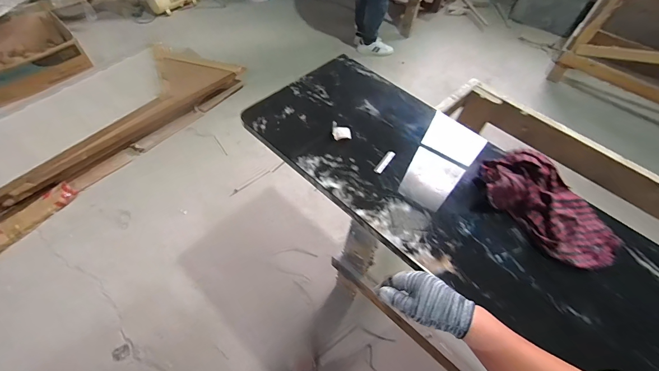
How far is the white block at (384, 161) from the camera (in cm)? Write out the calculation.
Edge pixels: (393, 151), (376, 173)
Physical size ≈ 7.0 cm
Size in pixels = sqrt((393 - 376)^2 + (173 - 151)^2) = 28 px
Focal length ≈ 320 px
Distance = focal length * physical size / size in pixels = 320 * 7.0 / 28 = 80.0 cm
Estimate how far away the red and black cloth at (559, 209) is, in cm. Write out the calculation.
Edge pixels: (501, 156), (600, 268)
Physical size ≈ 34.3 cm
Size in pixels = sqrt((600 - 501)^2 + (268 - 156)^2) = 149 px
Distance = focal length * physical size / size in pixels = 320 * 34.3 / 149 = 73.7 cm
